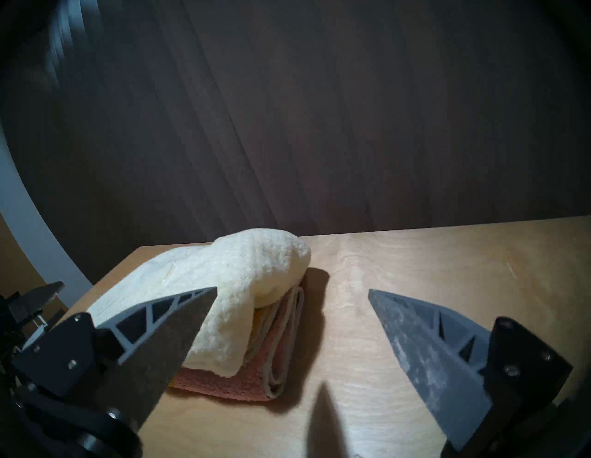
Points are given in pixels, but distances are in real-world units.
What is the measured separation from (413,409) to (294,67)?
0.866 meters

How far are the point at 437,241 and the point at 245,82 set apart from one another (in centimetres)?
83.9

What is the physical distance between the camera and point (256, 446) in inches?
5.75

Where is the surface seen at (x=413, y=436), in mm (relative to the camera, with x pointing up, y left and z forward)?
(-133, -77, 113)

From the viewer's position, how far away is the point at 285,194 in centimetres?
100.9

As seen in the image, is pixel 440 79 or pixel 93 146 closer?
pixel 440 79

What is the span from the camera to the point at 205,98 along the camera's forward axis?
0.884 metres

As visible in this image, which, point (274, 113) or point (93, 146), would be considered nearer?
point (274, 113)

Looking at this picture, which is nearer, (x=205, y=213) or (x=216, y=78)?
(x=216, y=78)

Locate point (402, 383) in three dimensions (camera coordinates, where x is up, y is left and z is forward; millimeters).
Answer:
(-113, -80, 146)

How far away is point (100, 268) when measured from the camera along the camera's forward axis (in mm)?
1790

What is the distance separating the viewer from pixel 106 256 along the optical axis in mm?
1841

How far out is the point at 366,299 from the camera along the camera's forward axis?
0.764 ft

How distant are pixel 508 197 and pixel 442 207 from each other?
0.225 metres

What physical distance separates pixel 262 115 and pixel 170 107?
495 mm

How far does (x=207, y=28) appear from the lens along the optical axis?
0.707 meters

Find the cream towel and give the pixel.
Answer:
(249, 264)

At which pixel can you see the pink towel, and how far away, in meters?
[256,381], 0.164 meters

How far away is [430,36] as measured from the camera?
487 mm
